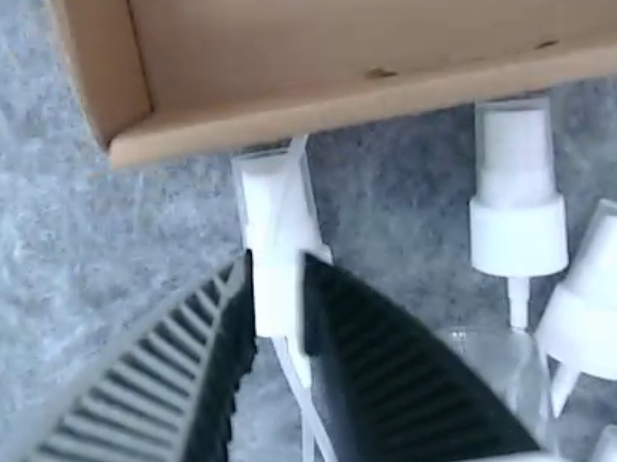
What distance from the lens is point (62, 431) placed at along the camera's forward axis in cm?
9.1

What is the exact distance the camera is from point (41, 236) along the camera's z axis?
0.564 feet

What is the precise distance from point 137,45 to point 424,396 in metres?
0.106

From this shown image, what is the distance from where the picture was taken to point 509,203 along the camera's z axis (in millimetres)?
155

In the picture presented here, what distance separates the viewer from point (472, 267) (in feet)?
0.558

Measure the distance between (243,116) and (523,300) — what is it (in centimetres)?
8.9

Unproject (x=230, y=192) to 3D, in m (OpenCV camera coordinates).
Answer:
(-0.019, -0.010, 0.169)

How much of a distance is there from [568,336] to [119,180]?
0.115 metres

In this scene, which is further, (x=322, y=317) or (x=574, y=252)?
(x=574, y=252)

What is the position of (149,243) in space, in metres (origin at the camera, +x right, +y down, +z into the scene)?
(-0.040, 0.003, 0.172)

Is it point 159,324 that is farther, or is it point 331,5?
point 331,5

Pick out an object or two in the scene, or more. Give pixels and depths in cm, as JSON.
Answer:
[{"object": "box", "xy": [126, 32], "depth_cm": 15.0}]

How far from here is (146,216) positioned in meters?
0.170

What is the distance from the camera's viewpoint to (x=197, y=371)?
10.2 cm

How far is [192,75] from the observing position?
158 millimetres

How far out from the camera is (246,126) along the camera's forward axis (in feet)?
0.379
